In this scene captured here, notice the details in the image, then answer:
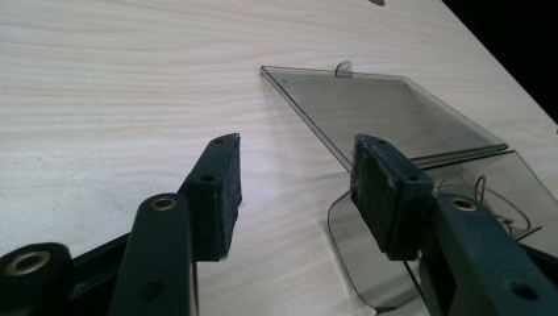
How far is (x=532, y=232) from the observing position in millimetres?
229

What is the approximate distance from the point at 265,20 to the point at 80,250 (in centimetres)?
24.1

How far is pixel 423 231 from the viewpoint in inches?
3.16

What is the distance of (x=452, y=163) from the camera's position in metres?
0.187

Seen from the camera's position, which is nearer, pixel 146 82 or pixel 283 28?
pixel 146 82

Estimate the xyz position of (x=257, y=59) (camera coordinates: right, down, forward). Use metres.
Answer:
(-0.017, -0.081, 0.237)

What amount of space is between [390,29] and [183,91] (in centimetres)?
32.3

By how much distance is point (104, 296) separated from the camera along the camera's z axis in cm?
6.2

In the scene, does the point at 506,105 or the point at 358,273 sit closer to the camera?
the point at 358,273

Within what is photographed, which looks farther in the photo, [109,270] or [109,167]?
[109,167]

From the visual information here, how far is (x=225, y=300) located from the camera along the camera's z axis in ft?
0.434

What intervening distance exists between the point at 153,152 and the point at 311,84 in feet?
0.479

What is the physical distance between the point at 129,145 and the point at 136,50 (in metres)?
0.076

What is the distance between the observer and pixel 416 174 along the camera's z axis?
8.2cm

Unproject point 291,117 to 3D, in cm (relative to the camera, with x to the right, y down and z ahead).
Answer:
(1.0, -3.0, 21.6)

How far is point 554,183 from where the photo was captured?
1.098 feet

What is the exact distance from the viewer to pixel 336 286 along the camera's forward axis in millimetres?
158

